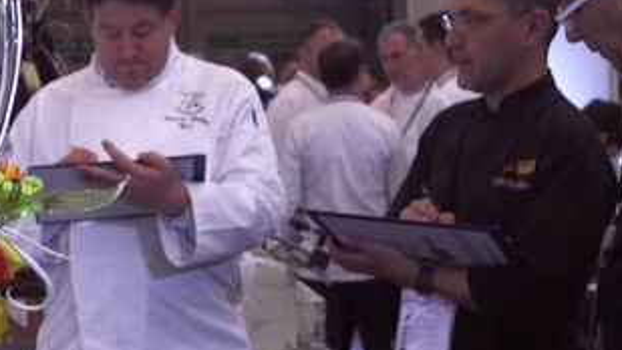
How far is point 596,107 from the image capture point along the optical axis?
4.70m

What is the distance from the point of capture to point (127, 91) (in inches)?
90.8

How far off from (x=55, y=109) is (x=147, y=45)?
223mm

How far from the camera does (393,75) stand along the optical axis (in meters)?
5.95

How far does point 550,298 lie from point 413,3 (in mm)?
6279

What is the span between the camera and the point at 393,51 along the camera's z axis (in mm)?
5803

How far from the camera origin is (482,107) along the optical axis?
7.64 feet

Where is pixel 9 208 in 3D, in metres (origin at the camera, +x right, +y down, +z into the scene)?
(-0.25, 0.03, 1.10)

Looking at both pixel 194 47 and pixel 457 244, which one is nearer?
pixel 457 244

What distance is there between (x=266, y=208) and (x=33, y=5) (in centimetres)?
204

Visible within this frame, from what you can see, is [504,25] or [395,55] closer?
[504,25]

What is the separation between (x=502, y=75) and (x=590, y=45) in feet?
0.85

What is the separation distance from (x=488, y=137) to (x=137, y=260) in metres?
0.61

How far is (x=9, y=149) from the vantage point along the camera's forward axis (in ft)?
7.80

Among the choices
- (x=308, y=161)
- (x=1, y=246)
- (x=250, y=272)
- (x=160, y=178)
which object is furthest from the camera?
(x=308, y=161)

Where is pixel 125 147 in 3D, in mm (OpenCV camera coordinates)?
(-308, -45, 2248)

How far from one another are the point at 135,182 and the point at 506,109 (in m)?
0.63

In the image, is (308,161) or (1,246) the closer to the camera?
(1,246)

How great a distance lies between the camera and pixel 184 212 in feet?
6.93

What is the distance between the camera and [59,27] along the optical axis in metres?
5.29

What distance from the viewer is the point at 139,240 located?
222 cm

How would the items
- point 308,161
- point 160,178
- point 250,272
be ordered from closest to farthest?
1. point 160,178
2. point 250,272
3. point 308,161

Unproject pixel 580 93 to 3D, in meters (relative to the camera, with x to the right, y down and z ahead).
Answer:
(1.20, -0.36, 6.15)
